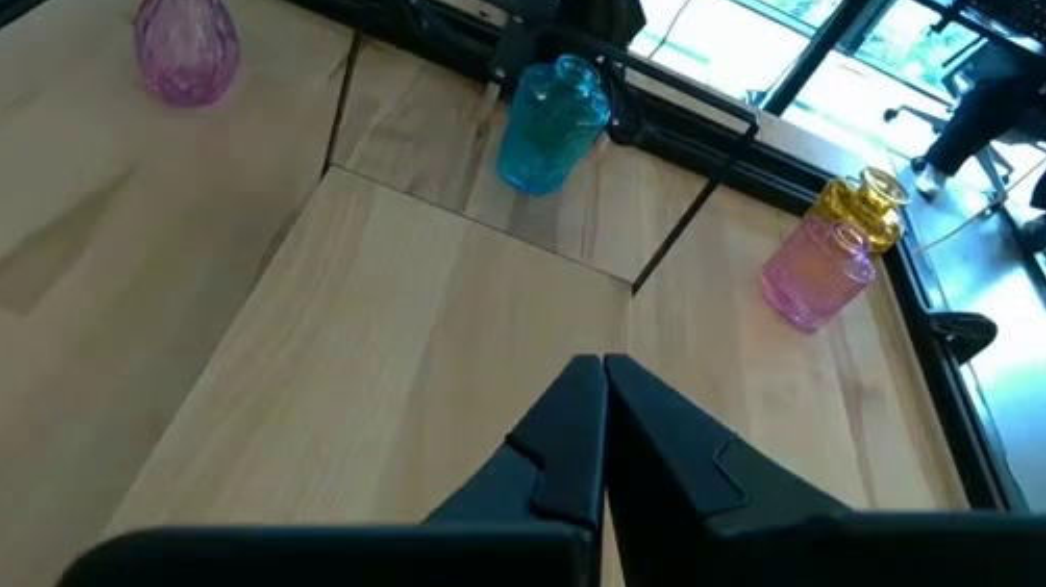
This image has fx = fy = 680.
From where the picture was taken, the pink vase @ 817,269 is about 52.5 centimetres away.
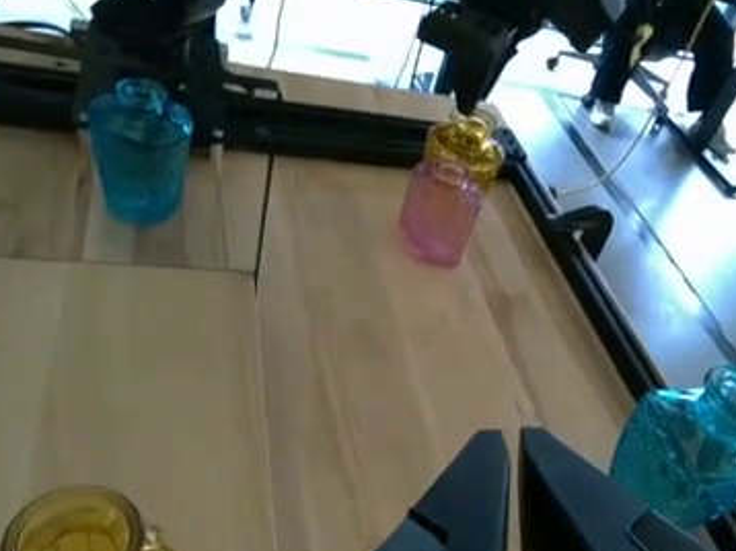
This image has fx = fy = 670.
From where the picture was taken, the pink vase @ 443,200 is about 56.9 centimetres away.
